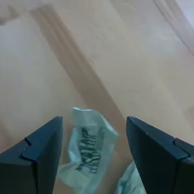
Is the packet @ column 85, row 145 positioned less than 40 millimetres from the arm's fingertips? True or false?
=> true
